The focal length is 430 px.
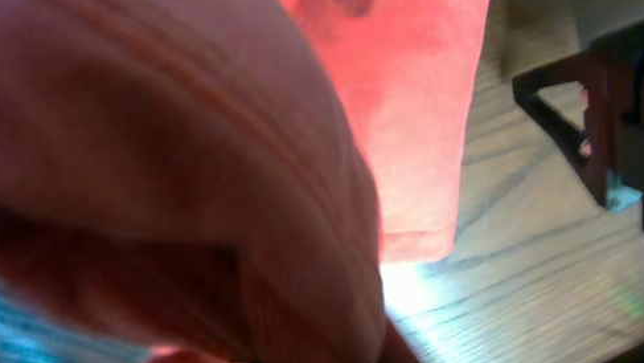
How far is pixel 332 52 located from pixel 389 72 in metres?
0.026

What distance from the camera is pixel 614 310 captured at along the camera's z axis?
30.4 centimetres

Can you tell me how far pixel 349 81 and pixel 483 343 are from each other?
0.210 m

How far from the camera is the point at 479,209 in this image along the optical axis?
254mm

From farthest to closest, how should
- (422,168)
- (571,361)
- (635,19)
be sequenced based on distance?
1. (571,361)
2. (635,19)
3. (422,168)

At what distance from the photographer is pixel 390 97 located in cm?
18.7

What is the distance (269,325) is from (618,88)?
0.132 metres

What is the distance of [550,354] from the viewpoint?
1.001 ft

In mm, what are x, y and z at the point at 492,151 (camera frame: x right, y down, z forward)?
(98, -17, 244)

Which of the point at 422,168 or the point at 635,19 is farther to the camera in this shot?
the point at 635,19

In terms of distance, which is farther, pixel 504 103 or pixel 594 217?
pixel 594 217

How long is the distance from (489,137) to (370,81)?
9.5cm

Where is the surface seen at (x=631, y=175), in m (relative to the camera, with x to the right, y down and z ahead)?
(0.107, -0.002, 0.144)

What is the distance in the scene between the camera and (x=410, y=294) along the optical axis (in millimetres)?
265

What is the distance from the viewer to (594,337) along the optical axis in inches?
12.14

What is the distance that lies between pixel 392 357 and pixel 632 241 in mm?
299

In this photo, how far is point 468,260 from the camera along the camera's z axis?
264mm

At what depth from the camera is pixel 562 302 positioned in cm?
29.1

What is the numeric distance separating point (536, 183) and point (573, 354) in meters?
0.147

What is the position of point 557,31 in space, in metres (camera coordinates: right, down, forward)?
(0.128, -0.082, 0.226)

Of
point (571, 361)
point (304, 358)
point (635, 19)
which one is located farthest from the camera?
point (571, 361)

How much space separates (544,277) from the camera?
0.281 m

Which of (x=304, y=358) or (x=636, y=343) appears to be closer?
(x=304, y=358)
